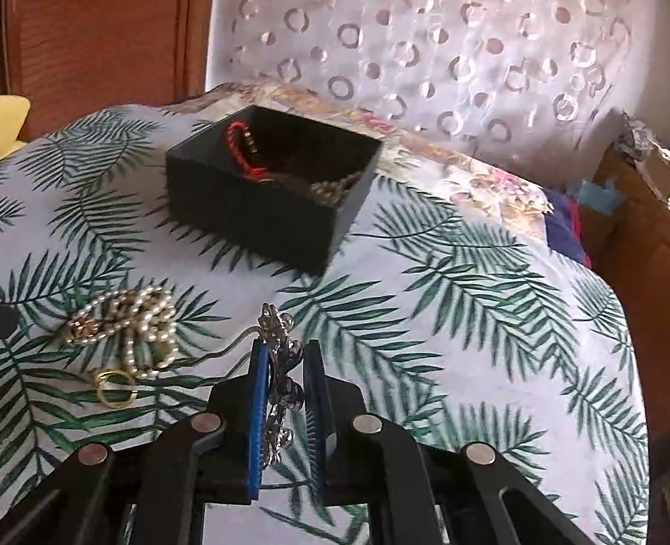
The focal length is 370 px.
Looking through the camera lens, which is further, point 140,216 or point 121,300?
point 140,216

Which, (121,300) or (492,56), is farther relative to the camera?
(492,56)

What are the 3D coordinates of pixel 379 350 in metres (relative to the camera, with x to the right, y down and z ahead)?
(0.026, 0.045, 0.210)

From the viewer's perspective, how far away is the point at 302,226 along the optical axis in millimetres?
222

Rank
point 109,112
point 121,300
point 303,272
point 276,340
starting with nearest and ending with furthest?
point 276,340
point 121,300
point 303,272
point 109,112

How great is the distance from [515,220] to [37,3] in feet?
4.784

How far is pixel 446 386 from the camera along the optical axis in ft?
0.663

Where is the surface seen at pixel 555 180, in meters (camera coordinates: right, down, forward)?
(1.316, -0.518, 1.832)

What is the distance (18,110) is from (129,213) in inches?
19.30

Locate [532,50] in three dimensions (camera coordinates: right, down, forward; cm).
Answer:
(108.8, -113.5, 146.9)

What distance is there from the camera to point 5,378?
133mm

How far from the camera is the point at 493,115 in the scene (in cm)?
177.1

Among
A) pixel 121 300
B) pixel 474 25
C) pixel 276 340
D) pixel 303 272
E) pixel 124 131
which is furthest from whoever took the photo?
pixel 474 25

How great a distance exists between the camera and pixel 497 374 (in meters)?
0.215

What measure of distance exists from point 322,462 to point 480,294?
22.7 centimetres

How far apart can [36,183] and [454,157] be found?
126.8cm

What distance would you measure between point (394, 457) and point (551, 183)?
89.05 inches

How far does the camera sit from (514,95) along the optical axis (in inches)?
65.05

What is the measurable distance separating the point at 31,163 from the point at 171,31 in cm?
107.0

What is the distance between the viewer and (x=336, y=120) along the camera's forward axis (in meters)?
1.273

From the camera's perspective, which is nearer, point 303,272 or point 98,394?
point 98,394

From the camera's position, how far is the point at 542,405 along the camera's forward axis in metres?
0.202

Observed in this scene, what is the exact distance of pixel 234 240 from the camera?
0.248 meters
